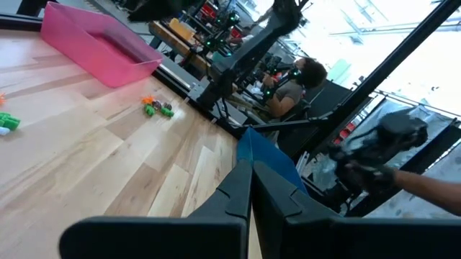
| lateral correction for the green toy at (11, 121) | left |
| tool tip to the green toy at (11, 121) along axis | 15.1 centimetres |
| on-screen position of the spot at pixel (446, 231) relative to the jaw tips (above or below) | below |
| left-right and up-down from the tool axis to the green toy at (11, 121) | 25.8 centimetres to the left / 2.3 centimetres down |
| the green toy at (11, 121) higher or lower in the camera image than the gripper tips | higher |
